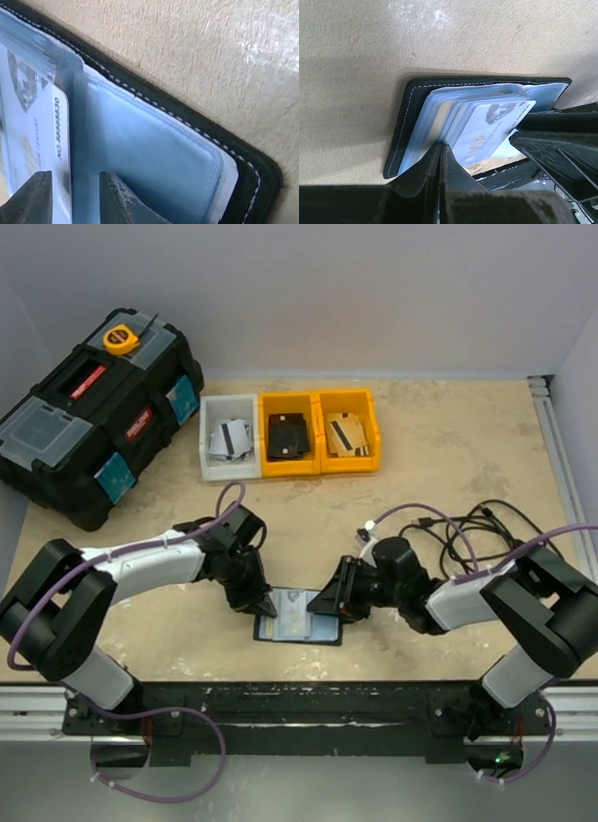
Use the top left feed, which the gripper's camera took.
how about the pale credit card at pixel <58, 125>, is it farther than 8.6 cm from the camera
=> Yes
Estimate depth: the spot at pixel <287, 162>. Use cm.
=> 10.1 cm
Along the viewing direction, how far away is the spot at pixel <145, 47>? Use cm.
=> 12.3 cm
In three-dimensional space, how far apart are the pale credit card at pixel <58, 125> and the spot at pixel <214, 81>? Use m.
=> 0.064 m
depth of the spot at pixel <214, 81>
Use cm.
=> 10.9 cm
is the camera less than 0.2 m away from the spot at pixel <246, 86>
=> Yes
